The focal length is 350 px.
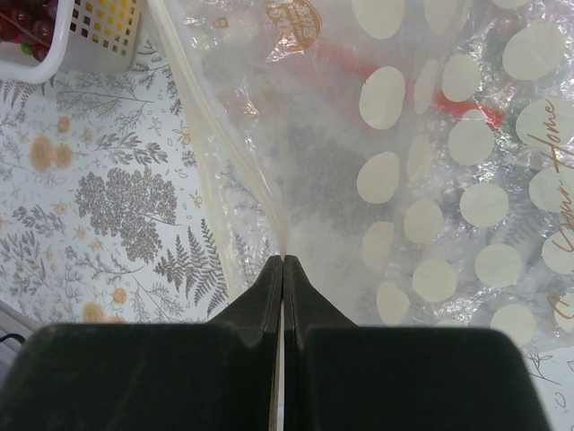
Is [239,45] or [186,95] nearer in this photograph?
[239,45]

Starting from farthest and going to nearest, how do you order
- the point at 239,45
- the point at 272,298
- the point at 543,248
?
the point at 239,45
the point at 543,248
the point at 272,298

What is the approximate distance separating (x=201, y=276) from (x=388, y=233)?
193 mm

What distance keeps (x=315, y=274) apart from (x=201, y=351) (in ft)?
0.95

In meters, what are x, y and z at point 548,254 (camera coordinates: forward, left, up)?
(0.251, -0.188, -0.025)

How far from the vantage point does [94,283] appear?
0.43 metres

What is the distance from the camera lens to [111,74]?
395mm

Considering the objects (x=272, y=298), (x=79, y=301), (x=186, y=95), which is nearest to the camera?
(x=272, y=298)

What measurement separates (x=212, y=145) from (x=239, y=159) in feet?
0.12

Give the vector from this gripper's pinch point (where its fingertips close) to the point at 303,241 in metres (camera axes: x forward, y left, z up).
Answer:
(0.169, -0.016, -0.001)

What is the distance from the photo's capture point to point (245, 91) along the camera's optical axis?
322 millimetres

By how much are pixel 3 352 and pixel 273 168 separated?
50.0 centimetres

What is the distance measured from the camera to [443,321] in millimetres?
279

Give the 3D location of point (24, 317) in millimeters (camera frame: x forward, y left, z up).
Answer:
(486, 366, -136)

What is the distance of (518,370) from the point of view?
32mm

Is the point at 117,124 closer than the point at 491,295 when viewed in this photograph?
No

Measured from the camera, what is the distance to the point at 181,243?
1.219 feet

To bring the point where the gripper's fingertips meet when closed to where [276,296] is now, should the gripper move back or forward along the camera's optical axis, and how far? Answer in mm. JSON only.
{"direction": "back", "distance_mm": 50}

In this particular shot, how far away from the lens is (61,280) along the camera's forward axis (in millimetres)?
450

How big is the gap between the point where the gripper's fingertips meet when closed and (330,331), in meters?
0.12

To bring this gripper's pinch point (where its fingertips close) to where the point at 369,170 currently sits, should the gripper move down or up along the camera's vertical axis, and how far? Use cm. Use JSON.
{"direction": "up", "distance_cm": 6.0}

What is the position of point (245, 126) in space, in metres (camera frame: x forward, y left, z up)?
(0.329, 0.039, 0.087)

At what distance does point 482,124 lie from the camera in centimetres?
26.0

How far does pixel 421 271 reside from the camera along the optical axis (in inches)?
11.24

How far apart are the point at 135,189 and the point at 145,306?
0.13 m

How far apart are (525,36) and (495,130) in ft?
0.21

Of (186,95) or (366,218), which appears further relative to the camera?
(186,95)
